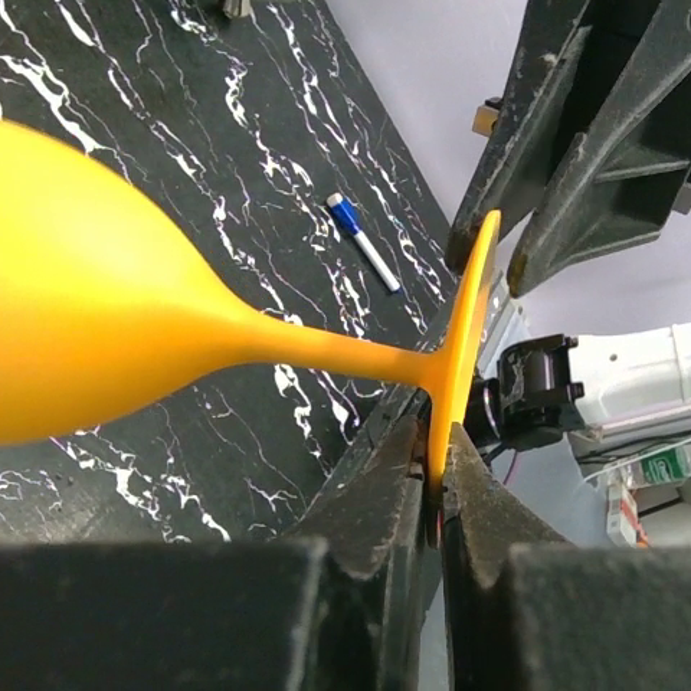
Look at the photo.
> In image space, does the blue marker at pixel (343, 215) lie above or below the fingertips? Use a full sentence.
In the frame, the blue marker at pixel (343, 215) is above the fingertips.
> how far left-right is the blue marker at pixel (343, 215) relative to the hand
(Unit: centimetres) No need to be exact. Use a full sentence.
Centering the tool tip on the blue marker at pixel (343, 215) calls for a sideways translation of 9 cm left.
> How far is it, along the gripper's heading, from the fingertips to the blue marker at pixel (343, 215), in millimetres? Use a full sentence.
To be level with the blue marker at pixel (343, 215), the gripper must still advance 375 mm.
